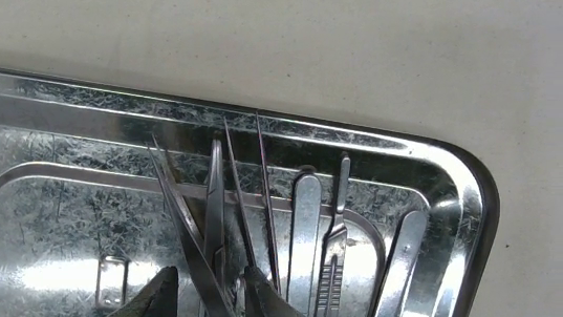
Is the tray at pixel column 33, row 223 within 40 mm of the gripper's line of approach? No.
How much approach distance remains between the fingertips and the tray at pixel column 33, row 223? 0.027 m.
